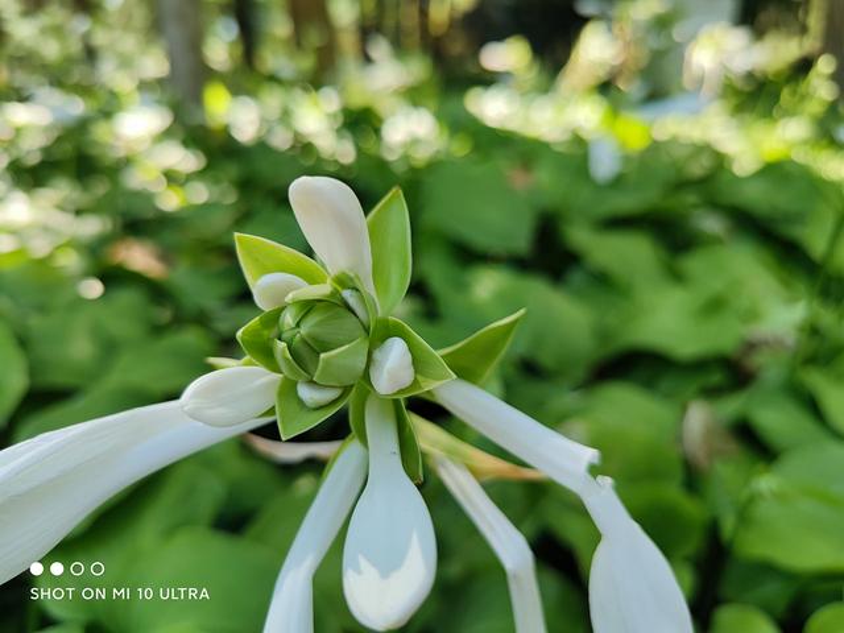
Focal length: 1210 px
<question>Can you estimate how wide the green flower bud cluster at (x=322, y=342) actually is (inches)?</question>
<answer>0.9in</answer>
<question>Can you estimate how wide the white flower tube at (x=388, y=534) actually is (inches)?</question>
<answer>0.7in</answer>
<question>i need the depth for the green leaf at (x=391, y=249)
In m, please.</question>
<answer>0.305m</answer>
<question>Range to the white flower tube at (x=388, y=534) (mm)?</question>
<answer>262mm</answer>
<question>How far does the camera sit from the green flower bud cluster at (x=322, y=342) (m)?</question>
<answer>0.281m</answer>
